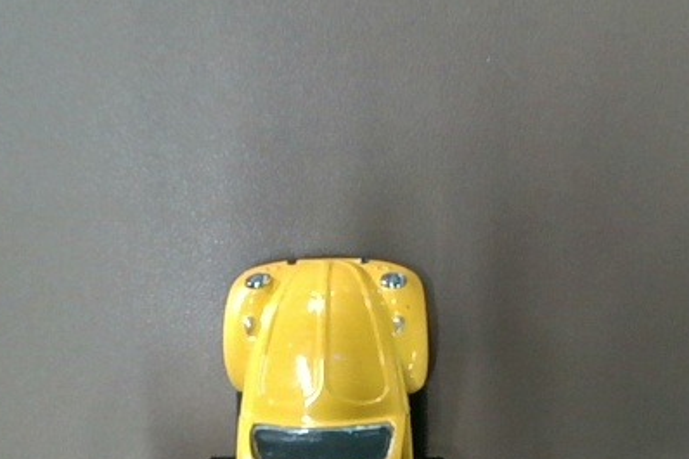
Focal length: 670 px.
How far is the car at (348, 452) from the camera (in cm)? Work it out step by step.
Actual size ≈ 3.6 cm
Edge pixels: (236, 452), (412, 452)
Size in the image = 412 - 236 = 176 px
Depth = focal length · actual size / size in the image = 670 · 3.6 / 176 = 13.7 cm
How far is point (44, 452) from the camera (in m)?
0.165
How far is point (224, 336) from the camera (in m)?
0.165
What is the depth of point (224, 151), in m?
0.165
